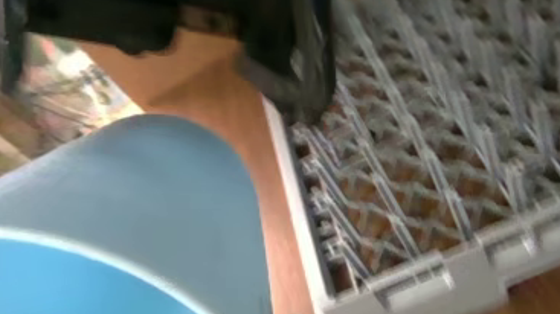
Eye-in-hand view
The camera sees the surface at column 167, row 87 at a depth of 0.97 metres.
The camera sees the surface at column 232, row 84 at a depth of 0.87 metres.
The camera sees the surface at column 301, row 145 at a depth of 0.66 metres.
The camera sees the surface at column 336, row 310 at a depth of 0.42 metres.
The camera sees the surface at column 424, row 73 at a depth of 0.64 metres.
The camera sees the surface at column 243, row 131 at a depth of 0.78 metres.
